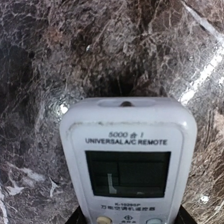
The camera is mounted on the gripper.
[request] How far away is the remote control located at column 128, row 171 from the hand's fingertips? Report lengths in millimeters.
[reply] About 46 millimeters.
